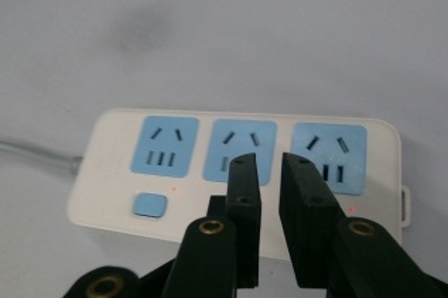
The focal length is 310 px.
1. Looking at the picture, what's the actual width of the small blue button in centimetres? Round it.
1
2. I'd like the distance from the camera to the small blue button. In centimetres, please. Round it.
15
